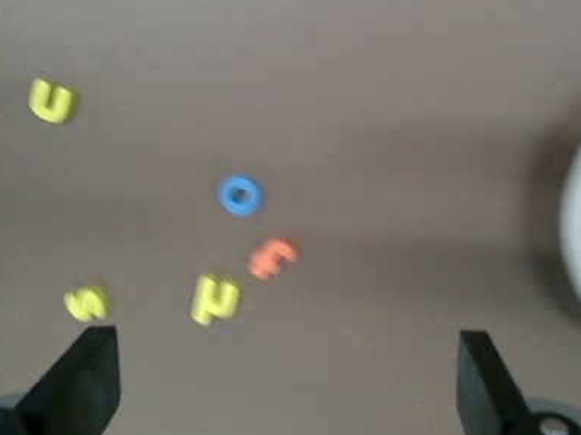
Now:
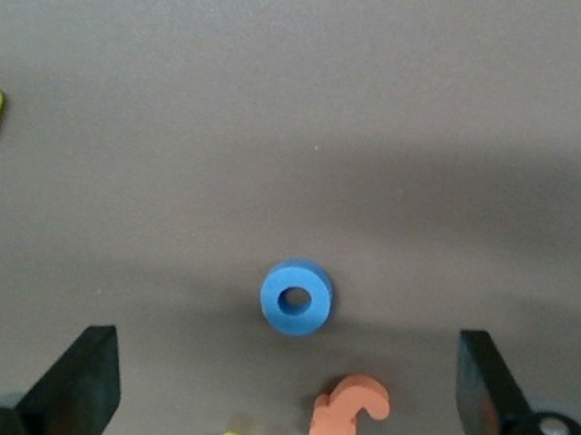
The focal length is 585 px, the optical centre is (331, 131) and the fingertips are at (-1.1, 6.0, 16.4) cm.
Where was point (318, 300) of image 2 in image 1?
[254, 197]
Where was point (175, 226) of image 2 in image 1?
[172, 158]
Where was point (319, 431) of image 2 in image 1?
[258, 269]
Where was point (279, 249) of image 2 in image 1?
[231, 169]
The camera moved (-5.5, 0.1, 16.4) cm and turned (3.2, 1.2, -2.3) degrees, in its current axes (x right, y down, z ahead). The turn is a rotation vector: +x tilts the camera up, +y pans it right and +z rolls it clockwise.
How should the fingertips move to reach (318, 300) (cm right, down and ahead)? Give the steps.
In image 1: (254, 197)
Lens distortion: small
Corrected for the turn = (254, 197) rotated by (-3.2, -1.2, 2.3) degrees = (238, 227)
Shift in x = 238 - 318 = -80 px
Pixels from centre = 238 - 331 = -93 px
Depth = (focal length × move right - pixels from centre × move ahead) / shift = (585 × (-5.5) - (-93) × 16.4) / (-80) = (-3217.5 - (-1525.2)) / (-80) = -1692.3 / (-80) = 21.2 cm
Right of the camera = (x - centre x) × depth / focal length = (318 - 331) × 21.2 / 585 = -0.5 cm
Down from the camera = (y - centre y) × depth / focal length = (300 - 131) × 21.2 / 585 = 6.1 cm
From the fingertips = (right, down, depth) - fingertips = (-0.5, 6.1, 21.2) - (-1.1, 6.0, 16.4) = (0.6, 0.1, 4.8) cm
Is that point where the fingertips would close? no
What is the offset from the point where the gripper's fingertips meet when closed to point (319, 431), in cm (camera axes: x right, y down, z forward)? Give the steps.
In image 1: (258, 269)
Lens distortion: small
Corrected for the turn = (258, 269) rotated by (-3.2, -1.2, 2.3) degrees = (238, 301)
Shift in y = 301 - 431 = -130 px
Pixels from centre = 301 - 131 = 170 px
Depth = (focal length × move down - pixels from centre × move ahead) / shift = (585 × 0.1 - 170 × 16.4) / (-130) = (58.5 - 2788) / (-130) = -2729.5 / (-130) = 21.0 cm
Right of the camera = (x - centre x) × depth / focal length = (319 - 331) × 21.0 / 585 = -0.4 cm
Down from the camera = (y - centre y) × depth / focal length = (431 - 131) × 21.0 / 585 = 10.8 cm
From the fingertips = (right, down, depth) - fingertips = (-0.4, 10.8, 21.0) - (-1.1, 6.0, 16.4) = (0.7, 4.8, 4.6) cm
Is that point where the fingertips would close? no
